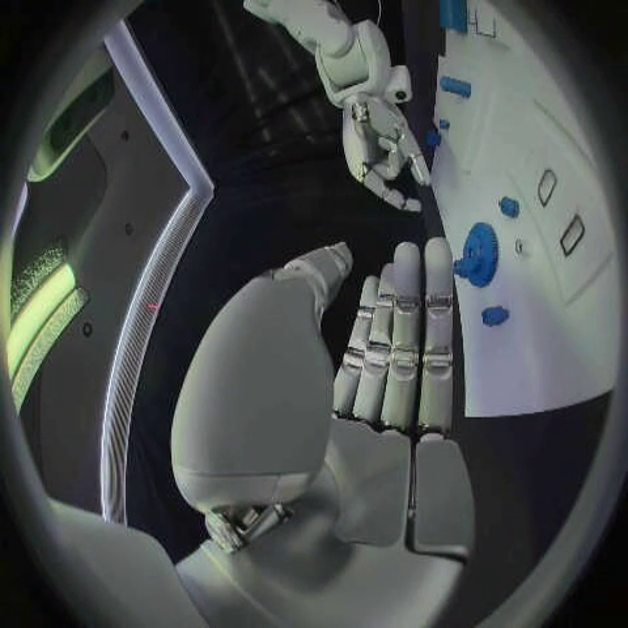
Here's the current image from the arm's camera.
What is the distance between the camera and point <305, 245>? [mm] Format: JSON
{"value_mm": 862}
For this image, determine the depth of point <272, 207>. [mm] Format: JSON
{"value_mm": 1064}
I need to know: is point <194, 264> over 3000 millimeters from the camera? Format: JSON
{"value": false}
